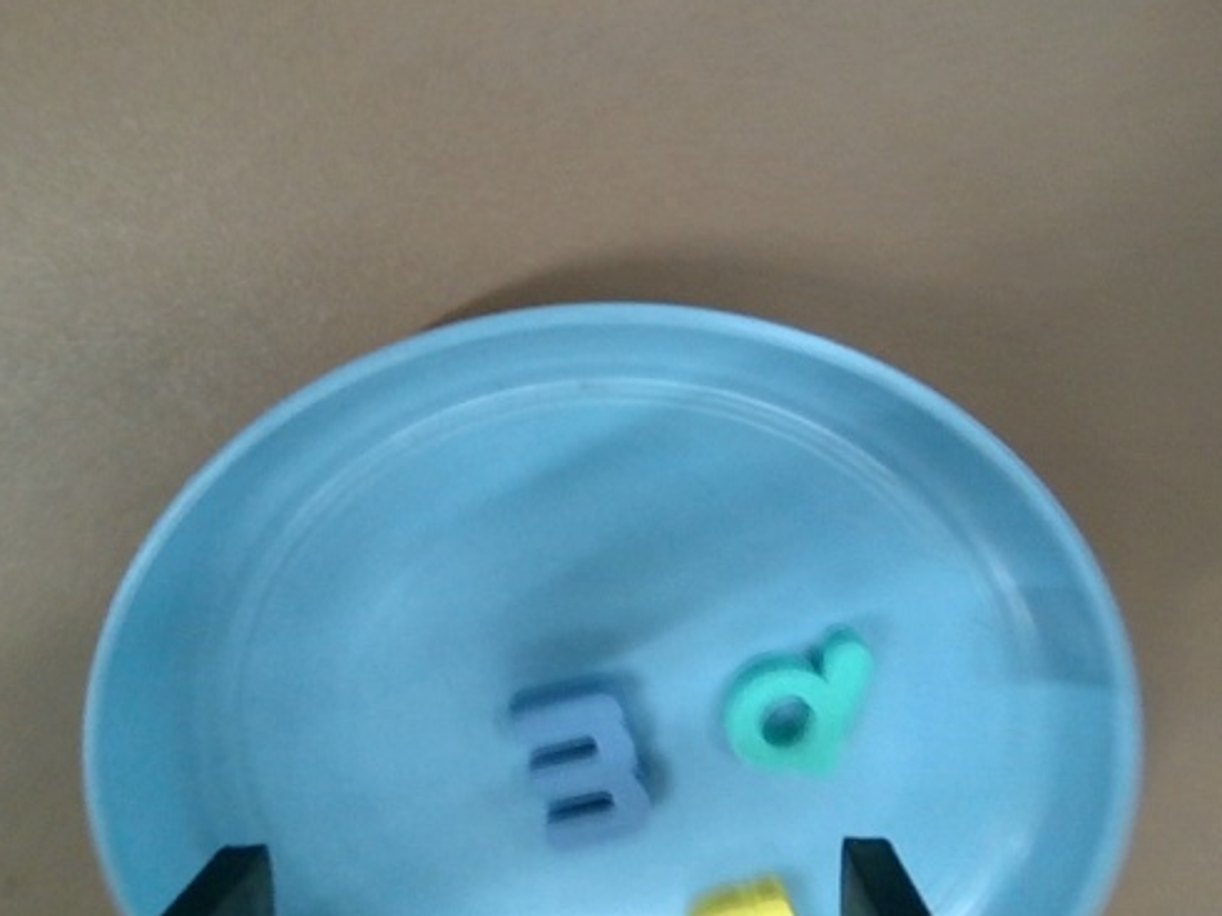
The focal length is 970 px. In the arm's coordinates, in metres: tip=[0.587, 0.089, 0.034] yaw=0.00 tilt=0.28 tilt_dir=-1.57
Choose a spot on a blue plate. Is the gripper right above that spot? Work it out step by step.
Blue plate: at (640, 499)
Where the gripper would land: (570, 739)
Error right in the picture ≈ 0.015 m
Error up in the picture ≈ 0.050 m
Picture right, in the arm's axes = (cos(yaw), sin(yaw)) = (cos(0.00), sin(0.00)) = (1.000, 0.000)
Picture up, in the arm's axes = (-sin(yaw), cos(yaw)) = (0.000, 1.000)
Move = error right · picture right + error up · picture up = 0.015 · (1.000, 0.000) + 0.050 · (0.000, 1.000) = (0.015, 0.050) m
New position = tip + move = (0.587, 0.089) + (0.015, 0.050) = (0.602, 0.139) m
Distance to move = √(0.015² + 0.050²) = 0.052 m
Lined up (within 0.02 m)? 0.052 ≥ 0.02, so no
